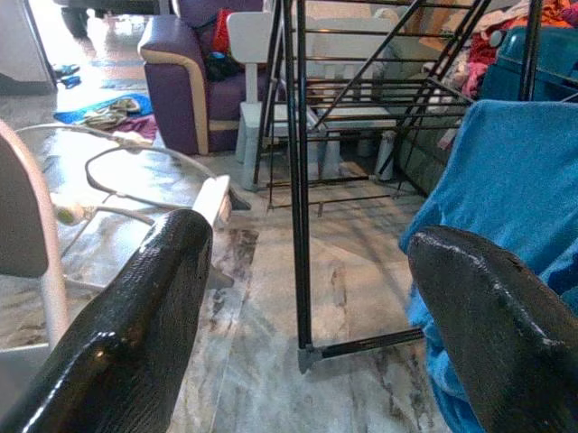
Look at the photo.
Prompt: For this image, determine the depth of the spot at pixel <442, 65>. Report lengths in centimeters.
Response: 108.8 cm

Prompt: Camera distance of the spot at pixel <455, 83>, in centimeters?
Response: 126.9 cm

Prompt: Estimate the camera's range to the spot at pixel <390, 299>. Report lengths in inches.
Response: 41.4 in

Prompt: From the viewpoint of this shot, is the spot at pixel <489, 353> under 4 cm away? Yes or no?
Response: no

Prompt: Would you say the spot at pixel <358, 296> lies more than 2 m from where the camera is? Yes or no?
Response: no

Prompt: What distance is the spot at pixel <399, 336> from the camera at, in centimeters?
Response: 90.6 cm

